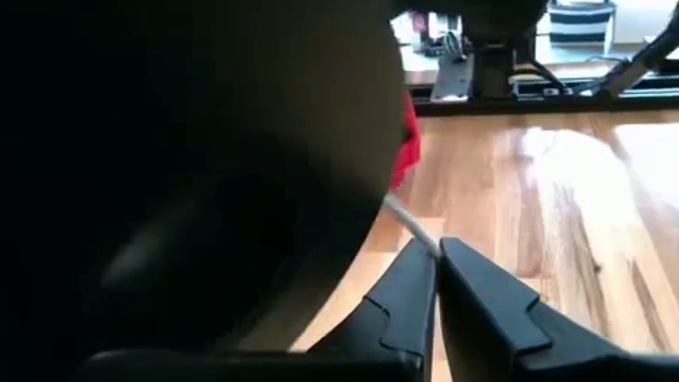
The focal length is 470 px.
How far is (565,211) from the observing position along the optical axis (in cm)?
43.7

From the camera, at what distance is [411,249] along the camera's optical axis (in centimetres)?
9.6

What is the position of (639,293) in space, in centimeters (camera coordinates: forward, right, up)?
(34.2, 23.2, -8.0)

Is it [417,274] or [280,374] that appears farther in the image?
[417,274]

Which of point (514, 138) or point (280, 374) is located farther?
point (514, 138)

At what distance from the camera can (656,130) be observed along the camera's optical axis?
1.736 ft

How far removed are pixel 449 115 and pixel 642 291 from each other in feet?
1.192

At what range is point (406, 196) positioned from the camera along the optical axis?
50.0 centimetres

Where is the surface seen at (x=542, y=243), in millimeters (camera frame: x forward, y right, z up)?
(406, 182, -48)

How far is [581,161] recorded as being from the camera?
1.649 feet

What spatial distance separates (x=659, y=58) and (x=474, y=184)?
1.022 feet

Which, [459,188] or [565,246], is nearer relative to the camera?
[565,246]

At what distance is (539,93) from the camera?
62.3cm

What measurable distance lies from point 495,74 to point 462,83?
0.073m

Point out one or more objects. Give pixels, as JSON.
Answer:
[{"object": "cord", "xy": [408, 223]}]

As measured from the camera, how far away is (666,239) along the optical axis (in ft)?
1.256

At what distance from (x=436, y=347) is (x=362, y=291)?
0.083 m

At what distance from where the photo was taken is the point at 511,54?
582 mm
